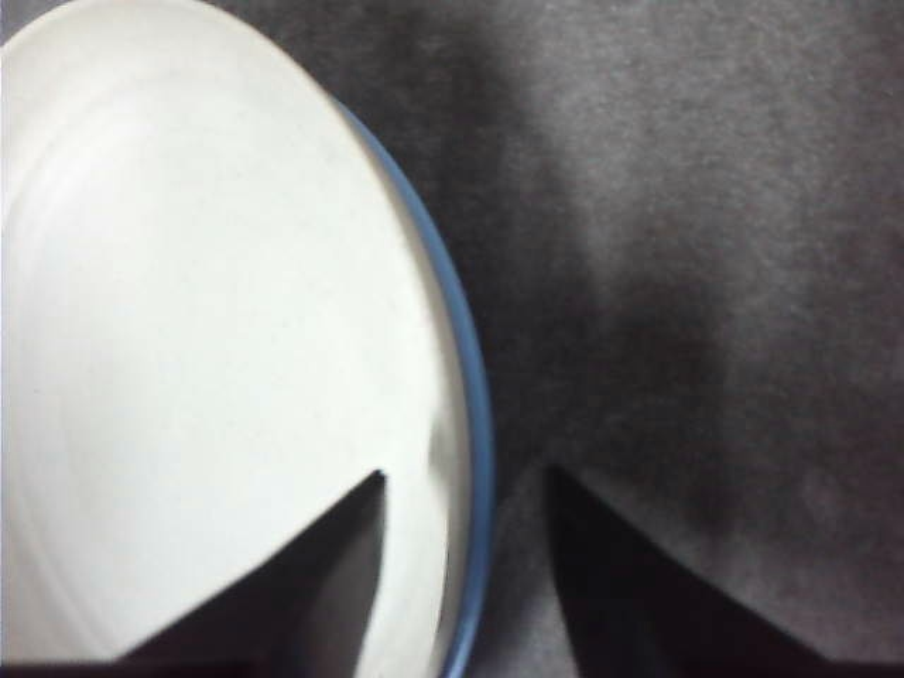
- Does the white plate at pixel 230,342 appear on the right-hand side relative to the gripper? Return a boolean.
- false
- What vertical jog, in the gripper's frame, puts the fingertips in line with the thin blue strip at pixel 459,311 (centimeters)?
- Shift 3.3 cm up.
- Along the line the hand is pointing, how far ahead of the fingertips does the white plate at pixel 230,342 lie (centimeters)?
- I'd say 5.2 cm.
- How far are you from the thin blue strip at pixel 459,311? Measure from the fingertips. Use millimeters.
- 35 mm.
